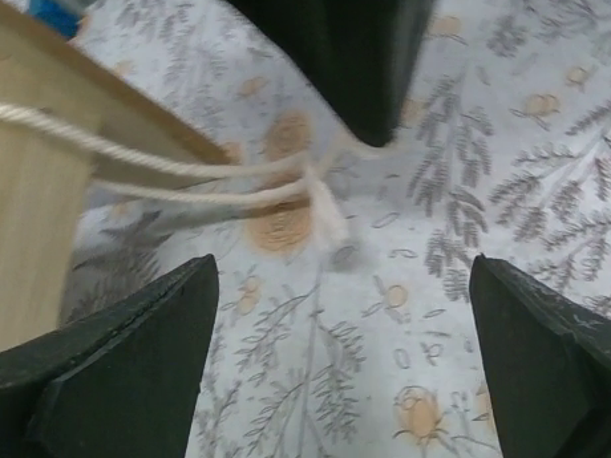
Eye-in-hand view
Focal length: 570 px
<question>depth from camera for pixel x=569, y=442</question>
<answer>84 mm</answer>
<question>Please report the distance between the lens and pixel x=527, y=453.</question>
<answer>103 mm</answer>
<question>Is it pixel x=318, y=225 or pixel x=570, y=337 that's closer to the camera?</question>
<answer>Pixel x=570, y=337</answer>
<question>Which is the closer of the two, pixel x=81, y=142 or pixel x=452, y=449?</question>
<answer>Pixel x=452, y=449</answer>
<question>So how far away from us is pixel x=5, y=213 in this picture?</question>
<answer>216 mm</answer>
